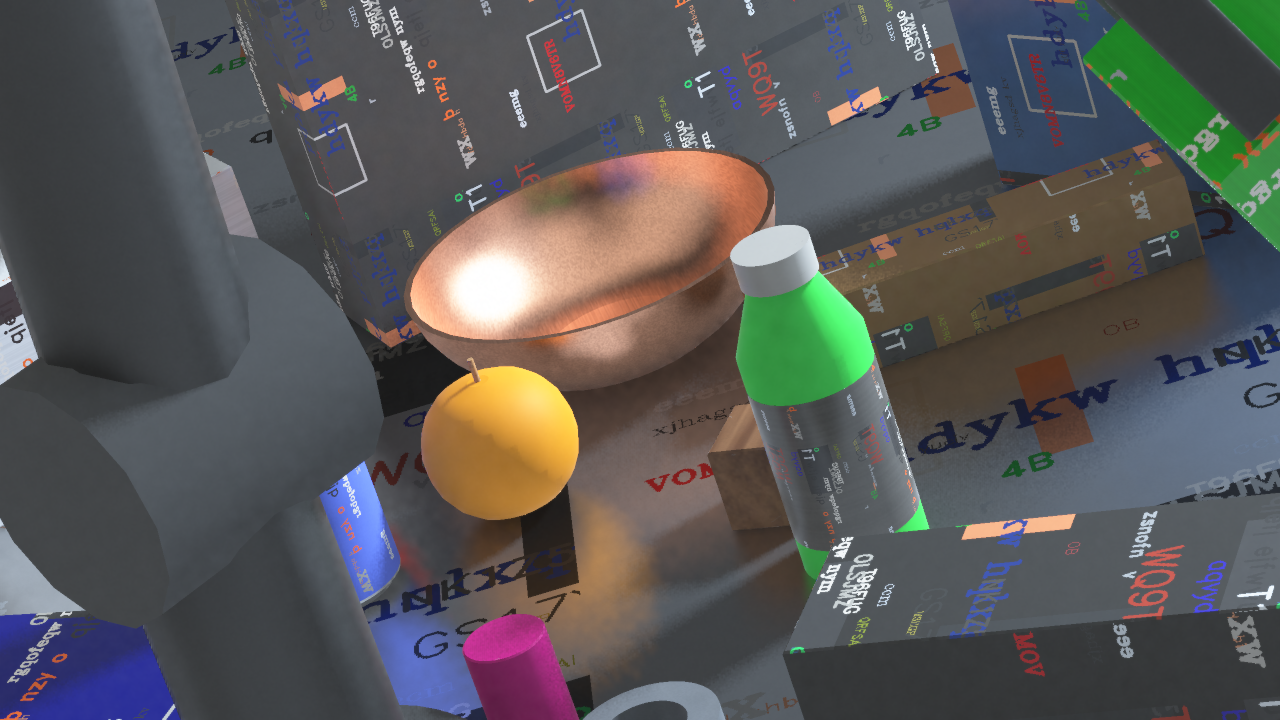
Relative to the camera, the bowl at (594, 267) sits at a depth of 6.4 ft.
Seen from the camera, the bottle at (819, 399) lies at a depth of 5.3 ft.
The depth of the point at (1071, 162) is 6.2 ft.
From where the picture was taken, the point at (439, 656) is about 5.6 ft away.
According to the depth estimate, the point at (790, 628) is 5.4 ft from the camera.
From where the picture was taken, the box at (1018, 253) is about 5.9 ft away.
